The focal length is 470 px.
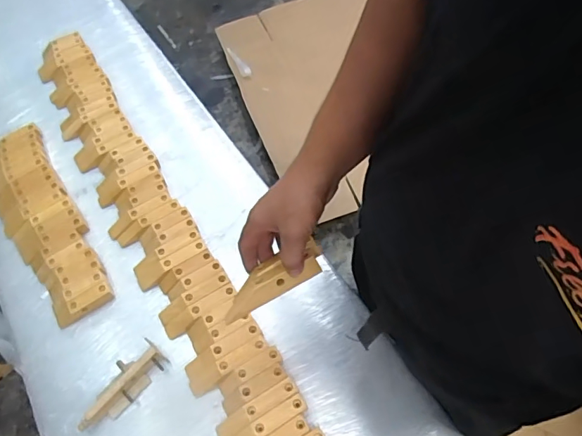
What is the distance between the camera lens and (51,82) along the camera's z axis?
1045mm

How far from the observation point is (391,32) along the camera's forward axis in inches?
16.41

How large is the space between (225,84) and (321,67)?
1.405 ft

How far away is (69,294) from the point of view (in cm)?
75.8

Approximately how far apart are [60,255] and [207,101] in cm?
127.2

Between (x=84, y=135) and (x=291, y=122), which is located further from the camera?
(x=291, y=122)

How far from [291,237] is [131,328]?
1.276 ft

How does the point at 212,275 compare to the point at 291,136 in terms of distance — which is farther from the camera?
the point at 291,136

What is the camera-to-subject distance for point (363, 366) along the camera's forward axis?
0.708m

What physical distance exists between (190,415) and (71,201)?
1.495 ft

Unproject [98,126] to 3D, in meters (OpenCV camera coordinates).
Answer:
(-0.393, -0.186, 0.938)

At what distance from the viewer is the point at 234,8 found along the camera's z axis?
225.8cm

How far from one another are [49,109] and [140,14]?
1452 mm

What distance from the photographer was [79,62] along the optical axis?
41.31 inches

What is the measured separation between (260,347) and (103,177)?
1.541ft

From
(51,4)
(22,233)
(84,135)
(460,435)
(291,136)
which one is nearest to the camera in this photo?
(460,435)

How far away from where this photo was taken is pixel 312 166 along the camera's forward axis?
0.479 metres

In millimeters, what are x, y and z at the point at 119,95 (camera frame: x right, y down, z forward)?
(-379, -269, 1015)

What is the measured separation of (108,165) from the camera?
904 mm

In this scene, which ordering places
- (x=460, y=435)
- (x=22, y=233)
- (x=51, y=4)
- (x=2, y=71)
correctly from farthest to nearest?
1. (x=51, y=4)
2. (x=2, y=71)
3. (x=22, y=233)
4. (x=460, y=435)

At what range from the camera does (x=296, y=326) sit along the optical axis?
73.9cm

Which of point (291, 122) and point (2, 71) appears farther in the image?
point (291, 122)

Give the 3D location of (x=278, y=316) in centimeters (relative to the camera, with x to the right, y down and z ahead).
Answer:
(-2.1, 15.7, 74.6)
